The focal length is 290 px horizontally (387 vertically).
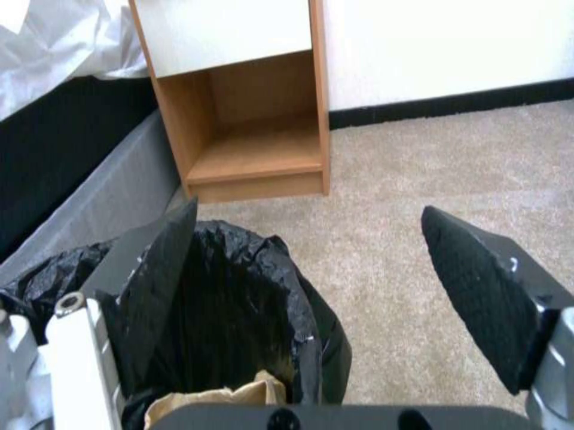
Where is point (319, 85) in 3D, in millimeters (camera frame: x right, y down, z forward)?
(72, -214, 644)

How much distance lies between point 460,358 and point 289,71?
0.769m

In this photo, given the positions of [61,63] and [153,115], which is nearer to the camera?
[61,63]

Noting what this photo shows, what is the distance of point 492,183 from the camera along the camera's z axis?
68.0 centimetres

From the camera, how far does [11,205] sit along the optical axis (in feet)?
1.492

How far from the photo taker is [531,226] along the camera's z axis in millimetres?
573

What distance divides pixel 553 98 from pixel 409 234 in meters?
0.691

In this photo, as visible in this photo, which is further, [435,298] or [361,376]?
[435,298]

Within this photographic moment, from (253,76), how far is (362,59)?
0.350 meters

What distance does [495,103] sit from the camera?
91.1cm

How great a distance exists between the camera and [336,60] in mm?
919

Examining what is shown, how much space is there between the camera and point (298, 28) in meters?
0.593

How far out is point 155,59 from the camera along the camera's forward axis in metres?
0.657

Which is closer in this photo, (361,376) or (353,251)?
(361,376)

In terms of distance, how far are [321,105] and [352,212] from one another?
7.89 inches

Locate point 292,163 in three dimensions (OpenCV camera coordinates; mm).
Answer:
(13, -99, 755)

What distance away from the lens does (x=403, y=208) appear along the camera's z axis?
2.212 feet
